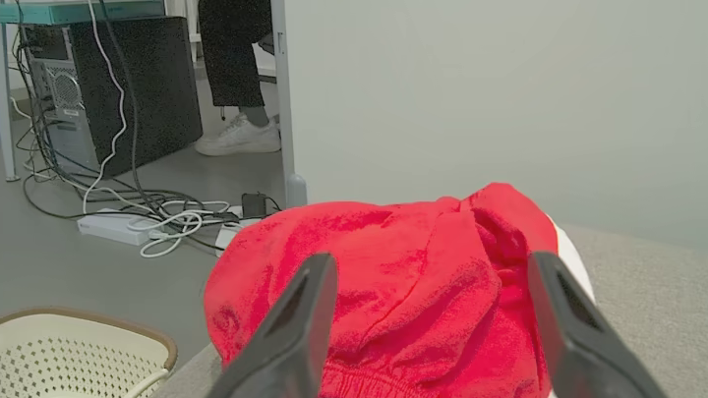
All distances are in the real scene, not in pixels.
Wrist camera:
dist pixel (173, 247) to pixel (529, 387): 113.3 cm
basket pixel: (28, 318)
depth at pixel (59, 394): 77.5 cm
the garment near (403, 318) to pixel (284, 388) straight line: 15.4 cm
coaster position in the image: no coaster visible
